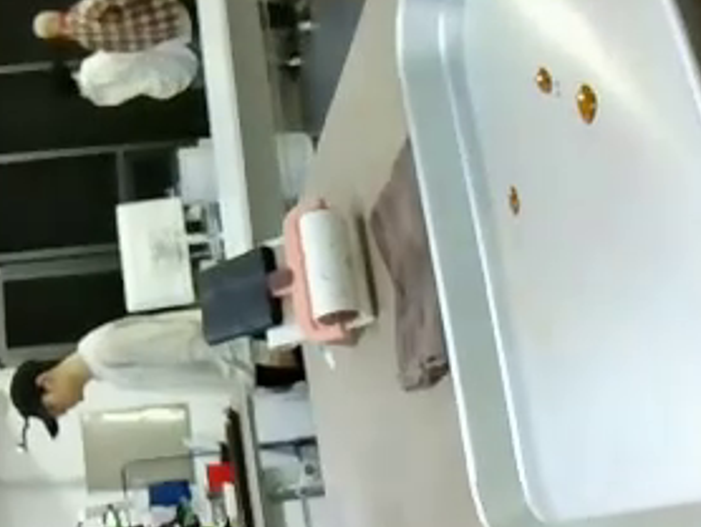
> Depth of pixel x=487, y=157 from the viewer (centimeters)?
53 cm.
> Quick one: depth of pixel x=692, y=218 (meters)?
0.33 m.
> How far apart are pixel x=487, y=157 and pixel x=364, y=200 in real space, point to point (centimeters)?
32 cm.
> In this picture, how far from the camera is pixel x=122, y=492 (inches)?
230 in.
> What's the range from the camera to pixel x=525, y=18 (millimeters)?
457 mm.
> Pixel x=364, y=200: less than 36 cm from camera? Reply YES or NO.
NO.
